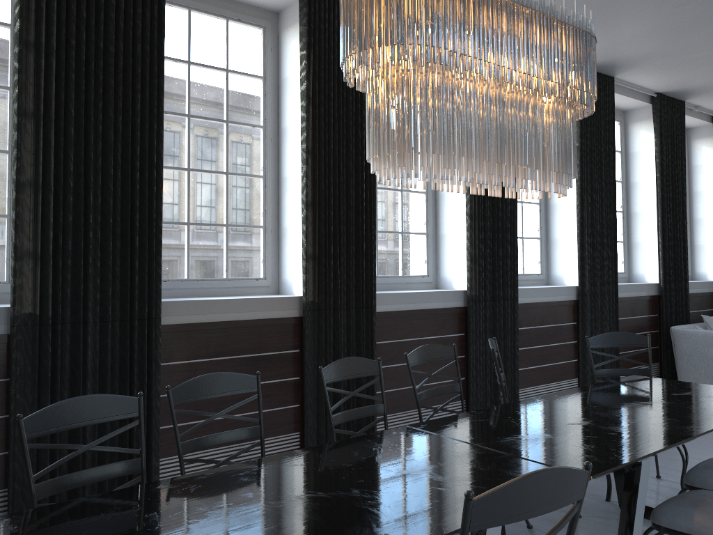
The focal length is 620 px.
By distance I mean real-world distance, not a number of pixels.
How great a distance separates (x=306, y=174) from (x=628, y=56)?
138 inches

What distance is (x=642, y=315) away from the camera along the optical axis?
6.57 meters

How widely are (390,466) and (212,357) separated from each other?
175 cm

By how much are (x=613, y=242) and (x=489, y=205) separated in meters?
1.87

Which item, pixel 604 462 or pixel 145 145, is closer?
pixel 604 462

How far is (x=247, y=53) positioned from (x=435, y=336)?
2.46 m

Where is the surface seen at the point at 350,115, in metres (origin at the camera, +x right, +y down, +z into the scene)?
(-0.04, -0.86, 4.17)

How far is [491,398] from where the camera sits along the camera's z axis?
16.4 ft

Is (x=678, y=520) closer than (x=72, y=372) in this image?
Yes

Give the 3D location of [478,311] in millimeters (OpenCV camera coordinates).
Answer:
(975, 550, 4925)

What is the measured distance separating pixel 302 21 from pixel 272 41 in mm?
400

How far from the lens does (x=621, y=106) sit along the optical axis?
22.8ft

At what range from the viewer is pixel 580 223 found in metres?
5.82

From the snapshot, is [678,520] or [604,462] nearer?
[604,462]

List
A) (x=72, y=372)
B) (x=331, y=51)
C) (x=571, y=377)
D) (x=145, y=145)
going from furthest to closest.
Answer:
1. (x=571, y=377)
2. (x=331, y=51)
3. (x=145, y=145)
4. (x=72, y=372)

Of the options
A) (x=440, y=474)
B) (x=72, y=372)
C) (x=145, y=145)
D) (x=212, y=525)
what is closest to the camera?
(x=212, y=525)

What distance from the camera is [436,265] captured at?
5211mm

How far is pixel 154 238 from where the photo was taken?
10.9 ft

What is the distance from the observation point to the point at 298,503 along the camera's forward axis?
1.80 meters

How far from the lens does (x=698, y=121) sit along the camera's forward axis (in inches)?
303

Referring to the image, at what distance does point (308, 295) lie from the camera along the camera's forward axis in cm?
395

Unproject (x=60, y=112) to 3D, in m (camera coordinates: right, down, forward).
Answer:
(-1.48, -0.65, 3.08)

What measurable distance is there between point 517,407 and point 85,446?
6.44 ft
